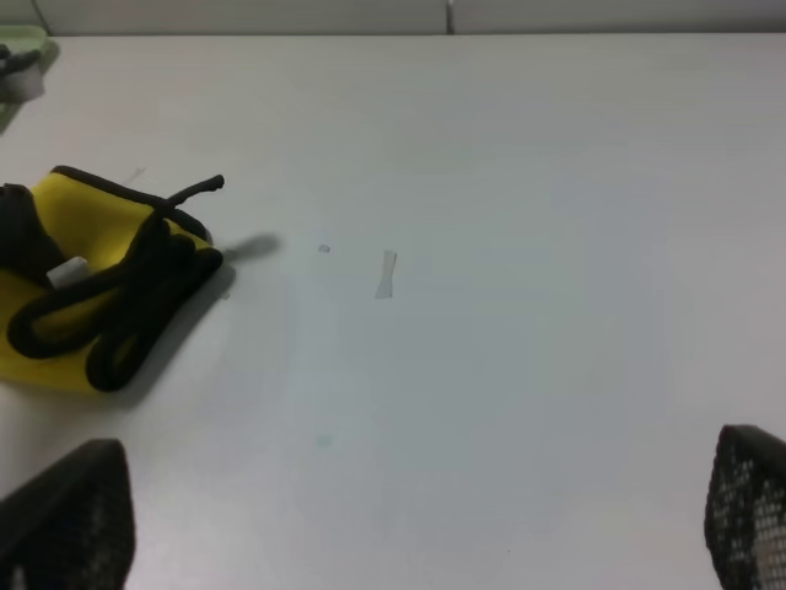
Question: Hey, is the small white tag seen at x=75, y=269 within 20 centimetres of your fingertips right now? Reply YES or NO.
Answer: NO

